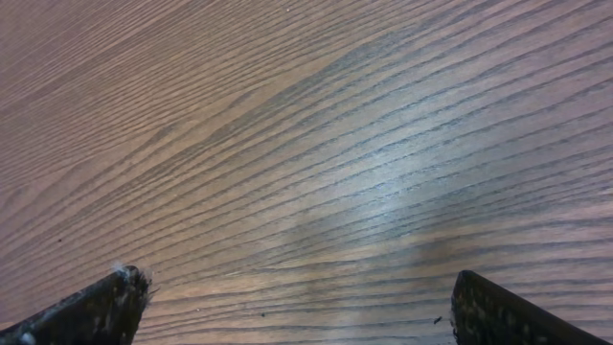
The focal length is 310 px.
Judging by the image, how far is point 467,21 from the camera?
0.176 metres

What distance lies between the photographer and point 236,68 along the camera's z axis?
8.95 inches

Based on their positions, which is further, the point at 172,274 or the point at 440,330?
the point at 172,274

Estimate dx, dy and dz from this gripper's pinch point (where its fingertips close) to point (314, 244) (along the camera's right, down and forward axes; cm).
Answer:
(0.7, 1.0, 9.6)

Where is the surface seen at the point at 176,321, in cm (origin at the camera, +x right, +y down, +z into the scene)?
(-9.0, 10.6, 21.8)

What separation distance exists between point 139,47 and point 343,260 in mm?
243

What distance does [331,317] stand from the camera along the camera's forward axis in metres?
0.182

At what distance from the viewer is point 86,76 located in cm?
28.4

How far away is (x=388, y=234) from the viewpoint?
0.579ft

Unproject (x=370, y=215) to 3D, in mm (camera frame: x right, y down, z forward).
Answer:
(39, 26, 182)

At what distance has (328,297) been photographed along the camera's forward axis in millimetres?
184

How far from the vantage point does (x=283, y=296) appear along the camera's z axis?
193 millimetres

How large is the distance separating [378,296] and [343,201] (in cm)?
5.7

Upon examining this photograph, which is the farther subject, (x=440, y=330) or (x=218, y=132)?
(x=218, y=132)

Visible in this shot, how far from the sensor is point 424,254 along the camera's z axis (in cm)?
16.9

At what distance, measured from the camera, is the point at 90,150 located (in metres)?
0.270

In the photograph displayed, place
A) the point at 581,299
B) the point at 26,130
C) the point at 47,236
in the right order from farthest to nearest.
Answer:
the point at 26,130 → the point at 47,236 → the point at 581,299

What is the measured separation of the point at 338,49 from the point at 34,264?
32.1 centimetres

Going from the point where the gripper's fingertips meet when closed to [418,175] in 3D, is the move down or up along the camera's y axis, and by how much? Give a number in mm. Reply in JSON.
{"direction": "up", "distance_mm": 32}

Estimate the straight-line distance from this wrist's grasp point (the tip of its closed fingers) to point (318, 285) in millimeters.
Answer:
98

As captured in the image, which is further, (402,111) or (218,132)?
(218,132)

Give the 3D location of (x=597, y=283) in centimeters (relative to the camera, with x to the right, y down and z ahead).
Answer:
(13.5, 5.2, 14.2)

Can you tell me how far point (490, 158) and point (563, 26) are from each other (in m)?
0.077

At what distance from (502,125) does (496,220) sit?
0.166 ft

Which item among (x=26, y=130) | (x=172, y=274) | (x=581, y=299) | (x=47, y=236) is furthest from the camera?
(x=26, y=130)

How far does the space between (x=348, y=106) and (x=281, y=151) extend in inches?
2.05

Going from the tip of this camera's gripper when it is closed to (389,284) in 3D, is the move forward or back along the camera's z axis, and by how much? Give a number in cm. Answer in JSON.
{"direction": "forward", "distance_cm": 7.8}
